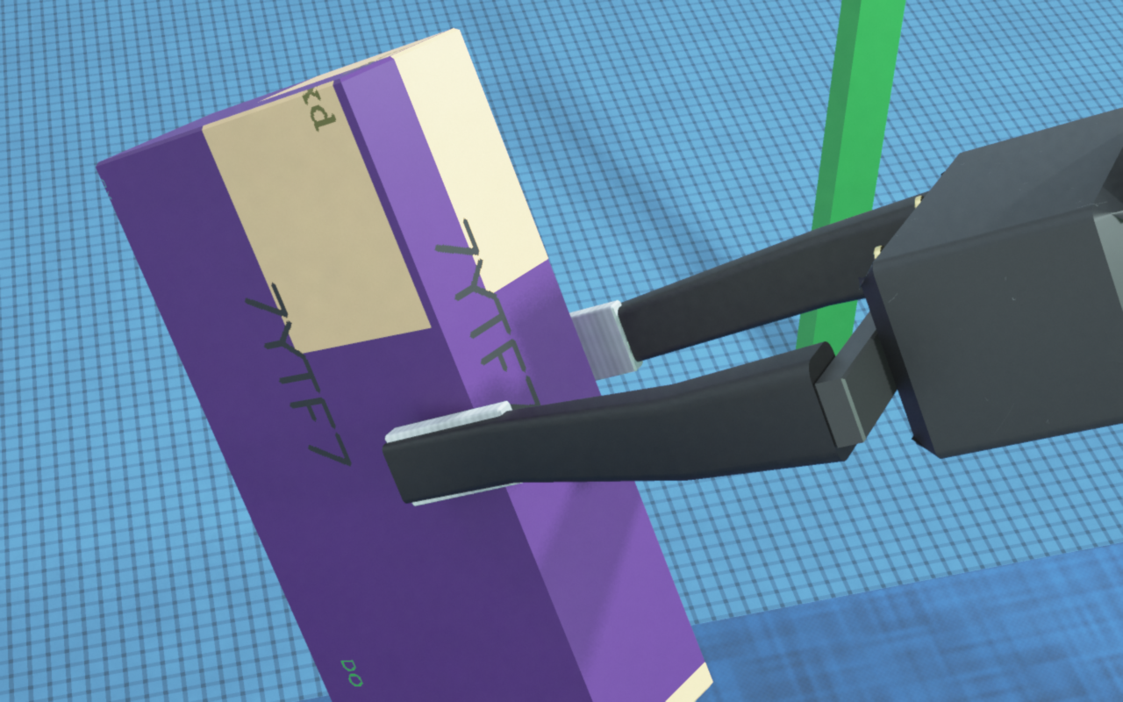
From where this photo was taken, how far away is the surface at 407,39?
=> 2.380 m
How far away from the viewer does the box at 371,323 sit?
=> 0.403 m
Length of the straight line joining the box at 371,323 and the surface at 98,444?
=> 1.522 m
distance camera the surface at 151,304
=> 2.011 m
